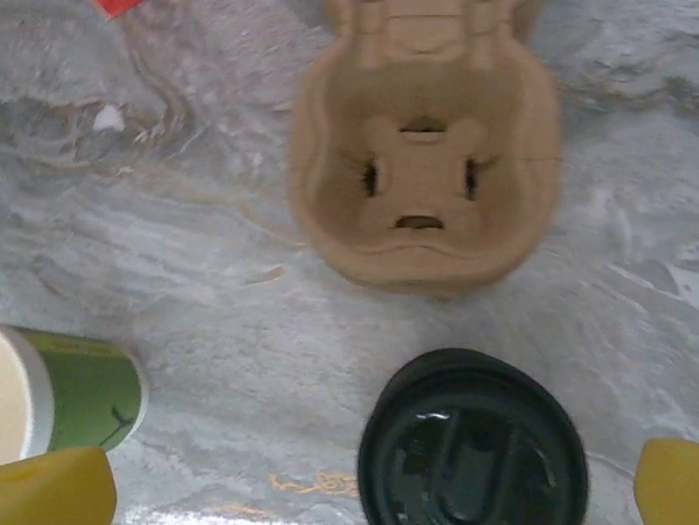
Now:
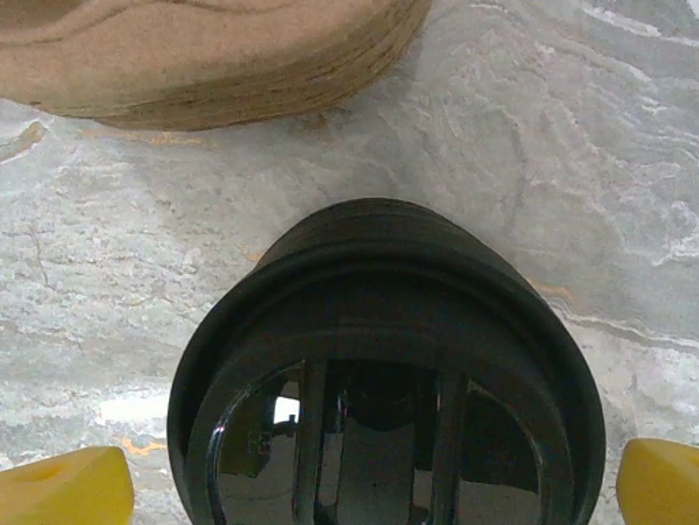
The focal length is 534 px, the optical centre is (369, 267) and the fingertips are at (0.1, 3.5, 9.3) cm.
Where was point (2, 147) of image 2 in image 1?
[256, 276]
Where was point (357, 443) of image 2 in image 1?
[465, 456]
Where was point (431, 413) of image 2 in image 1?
[504, 447]
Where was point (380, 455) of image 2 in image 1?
[475, 464]
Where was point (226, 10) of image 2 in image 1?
[450, 255]
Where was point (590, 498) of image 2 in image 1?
[578, 521]
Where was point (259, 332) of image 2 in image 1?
[431, 394]
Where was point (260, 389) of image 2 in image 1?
[426, 419]
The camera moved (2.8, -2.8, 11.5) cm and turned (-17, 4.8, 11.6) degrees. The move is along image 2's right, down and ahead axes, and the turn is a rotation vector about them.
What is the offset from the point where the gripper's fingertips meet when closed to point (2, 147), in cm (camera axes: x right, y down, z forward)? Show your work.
Match in image 1: (256, 276)
Lens distortion: small
With the camera's turn undone = (256, 276) rotated by (17, -4.8, -11.6) degrees = (191, 142)
Shift in x = 191 - 2 = 189 px
Pixels from centre = 191 - 369 = -178 px
Depth = (focal length · move right - pixels from centre · move ahead) / shift = (534 · 2.8 - (-178) · 11.5) / 189 = (1495.2 - (-2047)) / 189 = 3542.2 / 189 = 18.7 cm
Right of the camera ≈ -13.0 cm
Down from the camera ≈ -4.3 cm
From the fingertips = (right, down, depth) - fingertips = (-13.0, -4.3, 18.7) - (0.1, 3.5, 9.3) = (-13.1, -7.8, 9.4) cm
Between the fingers? no
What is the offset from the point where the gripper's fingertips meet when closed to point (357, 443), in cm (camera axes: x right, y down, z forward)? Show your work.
Match in image 1: (465, 456)
Lens distortion: small
With the camera's turn undone = (465, 456) rotated by (17, -4.8, -11.6) degrees = (434, 273)
Shift in y = 273 - 443 = -170 px
Pixels from centre = 273 - 267 = 6 px
Depth = (focal length · move down - pixels from centre · move ahead) / shift = (534 · (-2.8) - 6 · 11.5) / (-170) = (-1495.2 - 69) / (-170) = -1564.2 / (-170) = 9.2 cm
Right of the camera = (x - centre x) · depth / focal length = (357 - 369) · 9.2 / 534 = -0.2 cm
Down from the camera = (y - centre y) · depth / focal length = (443 - 267) · 9.2 / 534 = 3.0 cm
From the fingertips = (right, down, depth) - fingertips = (-0.2, 3.0, 9.2) - (0.1, 3.5, 9.3) = (-0.3, -0.5, -0.1) cm
Between the fingers? yes
